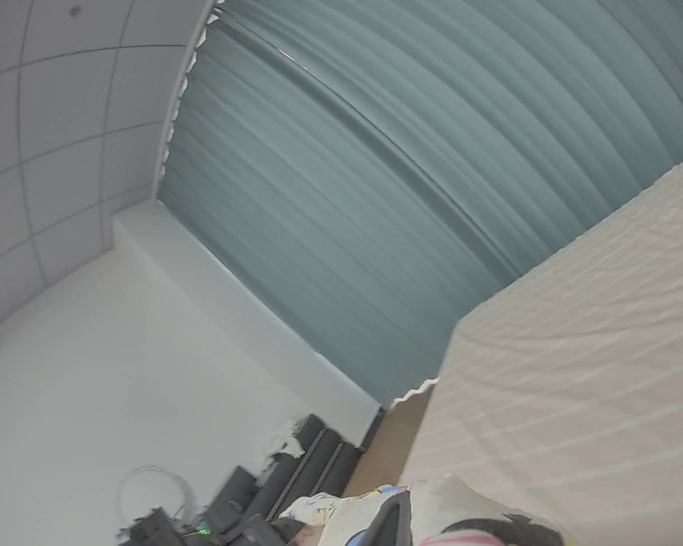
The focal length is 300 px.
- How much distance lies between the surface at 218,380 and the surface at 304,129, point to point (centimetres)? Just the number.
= 187.9
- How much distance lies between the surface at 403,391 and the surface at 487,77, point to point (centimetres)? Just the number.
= 217.6
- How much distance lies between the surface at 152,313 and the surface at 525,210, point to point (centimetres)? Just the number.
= 274.7
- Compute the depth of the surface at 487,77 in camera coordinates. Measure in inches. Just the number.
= 45.9
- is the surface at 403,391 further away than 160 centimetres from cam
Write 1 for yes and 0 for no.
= 1
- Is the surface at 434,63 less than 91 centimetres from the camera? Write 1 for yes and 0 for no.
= 0
